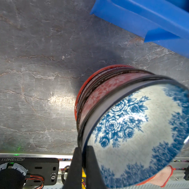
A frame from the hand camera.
(1) Need the left-right offset of the blue floral bowl at <140, 130> wrt the fingertips. Report lengths in inches. Format: JSON Use signs: + is right.
Solution: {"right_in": 3.2}
(2) How much more must the gripper move forward for its fingers to be level with the blue floral bowl at <140, 130>, in inches? Format: JSON
Solution: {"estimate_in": 1.7}
